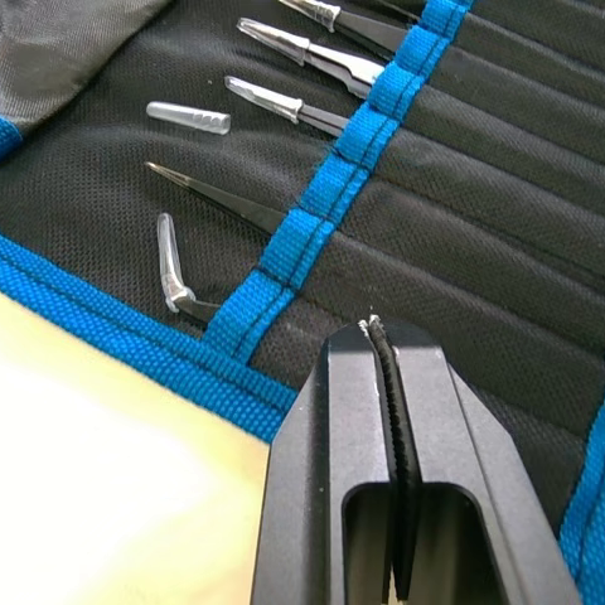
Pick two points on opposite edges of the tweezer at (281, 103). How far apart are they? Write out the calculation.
Actual size ≈ 3.8 cm
Edges: (224, 79), (342, 130)
Size in pixels = √((342 - 224)² + (130 - 79)²) = 129 px
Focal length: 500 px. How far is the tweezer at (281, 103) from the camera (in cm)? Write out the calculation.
Depth = focal length × actual size / size in pixels = 500 × 3.8 / 129 = 14.7 cm
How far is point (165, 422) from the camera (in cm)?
10.7
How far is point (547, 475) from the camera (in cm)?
10.1
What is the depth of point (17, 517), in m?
0.098
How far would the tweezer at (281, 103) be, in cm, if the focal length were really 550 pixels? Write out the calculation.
Depth = focal length × actual size / size in pixels = 550 × 3.8 / 129 = 16.2 cm
